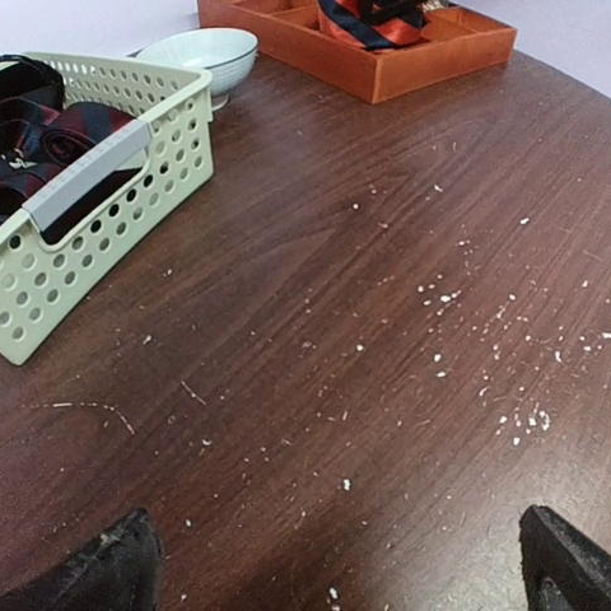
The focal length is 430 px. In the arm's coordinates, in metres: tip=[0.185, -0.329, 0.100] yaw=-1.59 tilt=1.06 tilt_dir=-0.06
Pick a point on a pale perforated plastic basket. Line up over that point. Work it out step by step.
Pale perforated plastic basket: pixel (19, 285)
Where the gripper would land: (327, 558)
Error right in the picture: about -0.163 m
Error up in the picture: about 0.105 m
Picture right, in the arm's axes = (cos(yaw), sin(yaw)) = (cos(-1.59), sin(-1.59)) = (-0.019, -1.000)
Picture up, in the arm's axes = (-sin(yaw), cos(yaw)) = (1.000, -0.019)
Move = error right * picture right + error up * picture up = -0.163 * (-0.019, -1.000) + 0.105 * (1.000, -0.019) = (0.108, 0.161) m
New position = tip + move = (0.185, -0.329) + (0.108, 0.161) = (0.293, -0.168) m
Length of the move = sqrt(0.108^2 + 0.161^2) = 0.194 m
Lined up before the move (within 0.02 m)? 0.194 >= 0.02, so no
